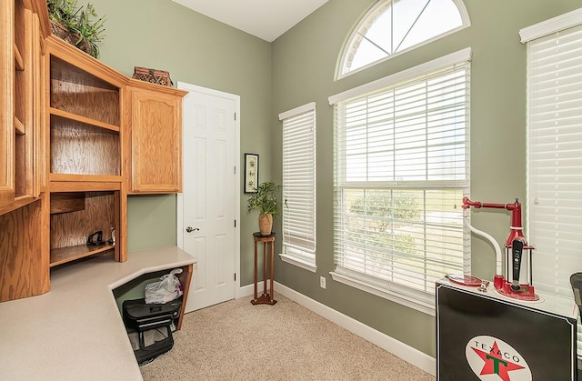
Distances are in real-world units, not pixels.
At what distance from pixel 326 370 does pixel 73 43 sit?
3.03m

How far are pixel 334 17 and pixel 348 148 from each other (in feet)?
4.59

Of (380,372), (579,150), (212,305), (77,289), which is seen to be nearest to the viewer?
(579,150)

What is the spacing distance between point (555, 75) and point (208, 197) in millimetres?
3053

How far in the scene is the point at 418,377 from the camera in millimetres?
1983

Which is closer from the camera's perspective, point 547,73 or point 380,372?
point 547,73

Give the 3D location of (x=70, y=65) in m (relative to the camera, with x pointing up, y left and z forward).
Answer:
(0.85, 1.50, 1.84)

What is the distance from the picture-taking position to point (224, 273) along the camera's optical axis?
3312 mm

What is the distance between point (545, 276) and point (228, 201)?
2.88m

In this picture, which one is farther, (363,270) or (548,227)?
(363,270)

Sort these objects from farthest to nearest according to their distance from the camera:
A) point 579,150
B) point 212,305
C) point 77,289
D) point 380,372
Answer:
point 212,305 > point 380,372 > point 77,289 > point 579,150

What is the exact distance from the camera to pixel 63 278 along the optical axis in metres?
1.93

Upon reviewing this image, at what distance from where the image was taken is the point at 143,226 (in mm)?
2738

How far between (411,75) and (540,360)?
1917 mm

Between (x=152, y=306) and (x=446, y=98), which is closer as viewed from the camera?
(x=446, y=98)

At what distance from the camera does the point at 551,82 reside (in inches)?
60.2

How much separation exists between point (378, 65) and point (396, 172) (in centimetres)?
97

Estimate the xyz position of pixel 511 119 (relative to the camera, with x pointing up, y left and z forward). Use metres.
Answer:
(0.44, -1.36, 1.67)

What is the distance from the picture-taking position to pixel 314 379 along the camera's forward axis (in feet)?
6.51

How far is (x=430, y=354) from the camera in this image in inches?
80.2

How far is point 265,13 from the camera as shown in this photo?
3100mm

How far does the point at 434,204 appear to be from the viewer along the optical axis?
2.06 meters

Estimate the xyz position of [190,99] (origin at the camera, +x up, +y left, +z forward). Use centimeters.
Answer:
(101, 112, 301)
